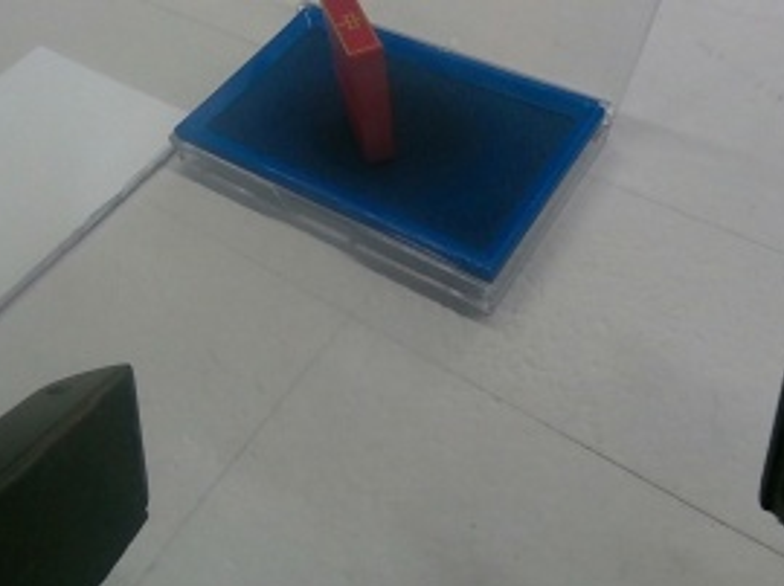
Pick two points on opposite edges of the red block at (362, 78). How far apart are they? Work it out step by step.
True size ≈ 1.4 cm
Edge pixels: (341, 83), (386, 73)
Size in the image = sqrt((386 - 341)^2 + (83 - 73)^2) = 46 px
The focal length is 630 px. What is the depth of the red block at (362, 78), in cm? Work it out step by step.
Distance = focal length * true size / size in the image = 630 * 1.4 / 46 = 19.2 cm
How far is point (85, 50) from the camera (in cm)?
28.5
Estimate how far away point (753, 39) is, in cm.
24.9
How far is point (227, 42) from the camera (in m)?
0.28
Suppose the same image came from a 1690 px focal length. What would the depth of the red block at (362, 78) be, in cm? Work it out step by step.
Distance = focal length * true size / size in the image = 1690 * 1.4 / 46 = 51.4 cm
